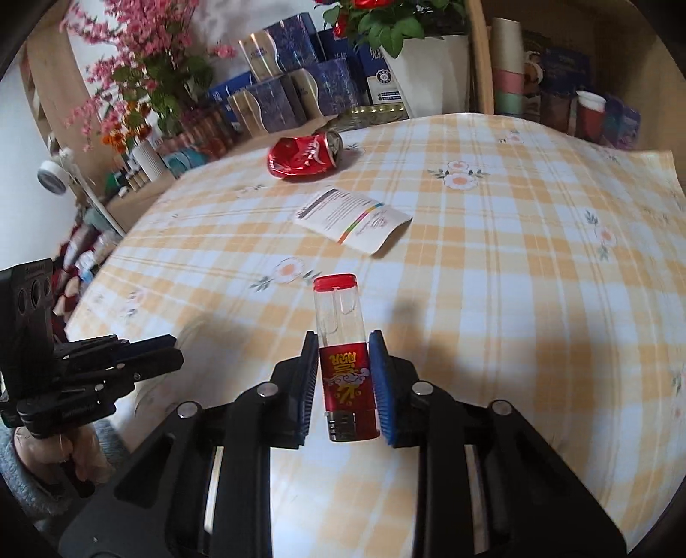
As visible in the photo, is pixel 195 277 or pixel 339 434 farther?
pixel 195 277

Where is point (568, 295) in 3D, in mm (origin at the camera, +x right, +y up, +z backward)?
(172, -15, -148)

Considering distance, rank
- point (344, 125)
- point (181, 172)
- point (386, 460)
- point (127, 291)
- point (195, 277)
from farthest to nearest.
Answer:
point (181, 172) > point (344, 125) > point (127, 291) > point (195, 277) > point (386, 460)

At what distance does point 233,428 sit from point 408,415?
0.05m

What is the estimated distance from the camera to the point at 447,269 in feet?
0.64

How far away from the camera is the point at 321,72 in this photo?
0.54m

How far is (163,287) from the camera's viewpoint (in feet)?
0.93

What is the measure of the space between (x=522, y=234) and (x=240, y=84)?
93.2cm

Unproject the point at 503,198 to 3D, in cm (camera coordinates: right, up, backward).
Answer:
(16.7, 8.0, -23.1)

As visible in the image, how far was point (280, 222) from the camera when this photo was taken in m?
0.29

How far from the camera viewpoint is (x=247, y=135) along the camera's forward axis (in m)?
0.73

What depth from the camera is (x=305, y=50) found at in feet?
1.61

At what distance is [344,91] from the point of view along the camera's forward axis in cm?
57.9

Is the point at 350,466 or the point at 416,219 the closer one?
the point at 350,466

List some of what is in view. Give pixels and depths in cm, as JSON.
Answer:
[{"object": "lighter", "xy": [343, 343], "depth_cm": 11.9}]

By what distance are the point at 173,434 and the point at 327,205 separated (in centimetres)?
24.4

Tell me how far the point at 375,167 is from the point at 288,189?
0.12 m

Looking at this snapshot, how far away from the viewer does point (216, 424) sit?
6.6cm
